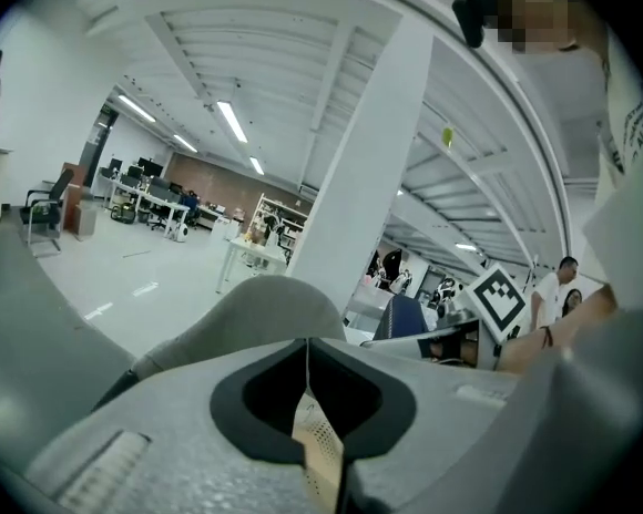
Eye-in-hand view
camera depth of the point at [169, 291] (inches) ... 61.9
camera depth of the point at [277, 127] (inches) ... 102.4
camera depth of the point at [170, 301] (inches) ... 56.9
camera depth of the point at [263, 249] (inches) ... 86.8
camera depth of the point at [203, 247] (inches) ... 137.4
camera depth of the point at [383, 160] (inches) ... 19.1
